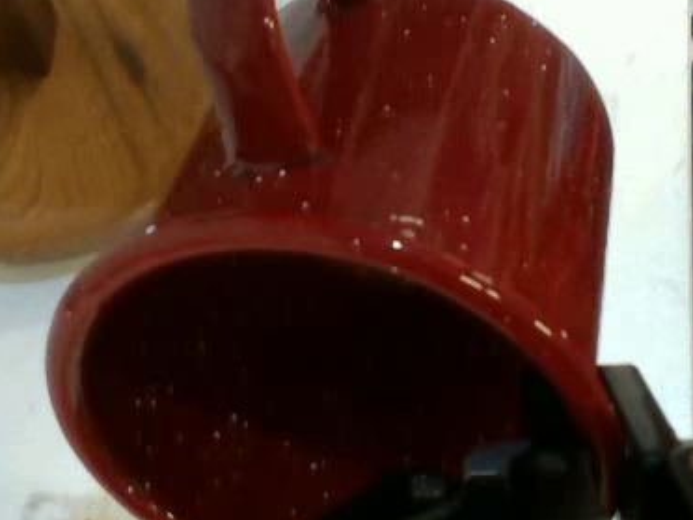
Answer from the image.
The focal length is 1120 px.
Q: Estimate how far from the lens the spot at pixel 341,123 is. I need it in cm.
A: 16.4 centimeters
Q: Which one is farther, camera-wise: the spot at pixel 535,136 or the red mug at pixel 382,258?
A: the spot at pixel 535,136
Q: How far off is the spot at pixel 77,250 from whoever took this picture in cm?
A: 35.4 centimeters
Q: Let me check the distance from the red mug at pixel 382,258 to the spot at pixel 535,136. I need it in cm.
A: 4.6 centimeters
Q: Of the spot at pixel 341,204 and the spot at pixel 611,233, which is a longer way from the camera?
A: the spot at pixel 611,233
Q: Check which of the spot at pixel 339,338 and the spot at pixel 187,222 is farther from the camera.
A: the spot at pixel 339,338
